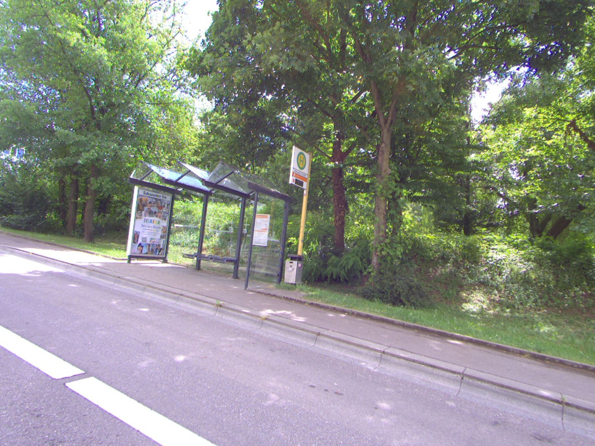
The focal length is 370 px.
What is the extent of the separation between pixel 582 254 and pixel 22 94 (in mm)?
21431

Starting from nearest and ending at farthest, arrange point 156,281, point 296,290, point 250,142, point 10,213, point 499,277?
1. point 156,281
2. point 296,290
3. point 499,277
4. point 250,142
5. point 10,213

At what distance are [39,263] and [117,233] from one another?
1122 centimetres

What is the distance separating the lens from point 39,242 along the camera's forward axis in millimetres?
13943

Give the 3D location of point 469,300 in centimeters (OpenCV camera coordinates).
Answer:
(484, 212, 1035)

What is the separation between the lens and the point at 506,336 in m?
6.72

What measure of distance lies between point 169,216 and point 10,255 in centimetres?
433

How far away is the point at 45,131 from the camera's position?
13814mm

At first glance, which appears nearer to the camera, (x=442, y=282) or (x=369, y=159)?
(x=442, y=282)

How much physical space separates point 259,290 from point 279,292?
0.47m

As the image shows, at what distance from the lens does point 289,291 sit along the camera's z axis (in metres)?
8.83

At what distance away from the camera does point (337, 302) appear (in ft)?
26.1

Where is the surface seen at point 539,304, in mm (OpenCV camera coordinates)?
(6480, 2105, 9782)

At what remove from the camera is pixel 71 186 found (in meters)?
19.4

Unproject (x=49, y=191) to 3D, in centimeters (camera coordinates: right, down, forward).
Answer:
(-1480, -178, 2261)

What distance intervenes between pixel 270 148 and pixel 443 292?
7.32m

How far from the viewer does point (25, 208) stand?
60.6 ft

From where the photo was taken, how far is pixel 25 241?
13.8 metres

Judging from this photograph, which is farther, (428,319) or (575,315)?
(575,315)

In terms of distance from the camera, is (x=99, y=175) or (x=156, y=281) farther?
(x=99, y=175)

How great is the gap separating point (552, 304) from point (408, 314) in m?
5.17

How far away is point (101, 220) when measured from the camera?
2130 cm

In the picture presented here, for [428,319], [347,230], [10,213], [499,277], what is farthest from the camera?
[10,213]
